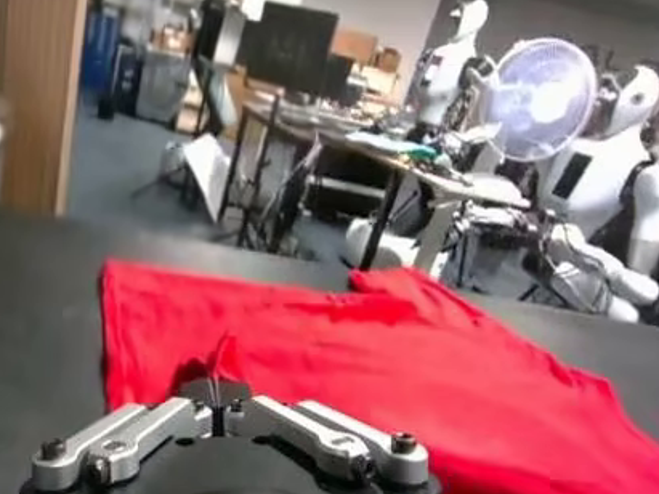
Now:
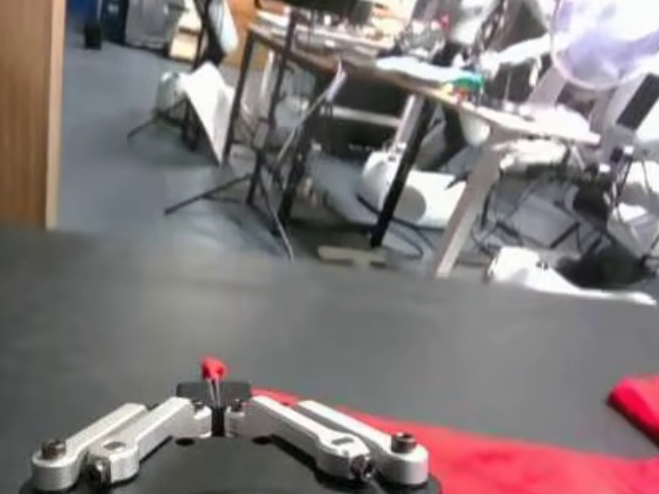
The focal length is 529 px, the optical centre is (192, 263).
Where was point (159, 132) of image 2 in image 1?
[161, 193]
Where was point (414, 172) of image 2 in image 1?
[389, 235]
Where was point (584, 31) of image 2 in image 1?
[509, 113]
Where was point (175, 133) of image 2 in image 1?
[175, 195]
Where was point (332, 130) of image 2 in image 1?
[322, 199]
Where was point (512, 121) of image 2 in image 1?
[453, 185]
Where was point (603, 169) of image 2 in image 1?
[531, 228]
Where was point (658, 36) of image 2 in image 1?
[568, 119]
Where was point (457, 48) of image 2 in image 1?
[425, 128]
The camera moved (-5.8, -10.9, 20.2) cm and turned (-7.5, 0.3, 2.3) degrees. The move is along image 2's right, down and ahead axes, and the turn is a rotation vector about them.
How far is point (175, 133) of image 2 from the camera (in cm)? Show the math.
In image 1: (175, 195)
Lens distortion: small
With the camera's turn undone = (175, 195) rotated by (7.5, -0.3, -2.3) degrees = (168, 124)
Parallax in y = 124 - 133 = -9 px, too small to triangulate
Depth ≈ 333.7 cm
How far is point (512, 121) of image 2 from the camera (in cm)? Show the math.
In image 1: (453, 185)
Lens distortion: small
With the camera's turn undone = (453, 185) rotated by (7.5, -0.3, -2.3) degrees = (452, 102)
Parallax in x = 452 - 512 = -60 px
Pixels from centre = 452 - 192 = 260 px
Depth = (focal length * move right - pixels from centre * move ahead) / parallax = (529 * (-5.8) - 260 * 20.2) / (-60) = (-3068.2 - 5252) / (-60) = -8320.2 / (-60) = 138.7 cm
